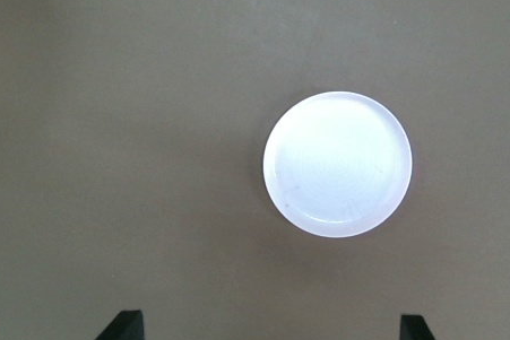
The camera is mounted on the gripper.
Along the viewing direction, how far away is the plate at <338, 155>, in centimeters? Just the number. 55.7
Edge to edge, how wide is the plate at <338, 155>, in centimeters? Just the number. 18.4
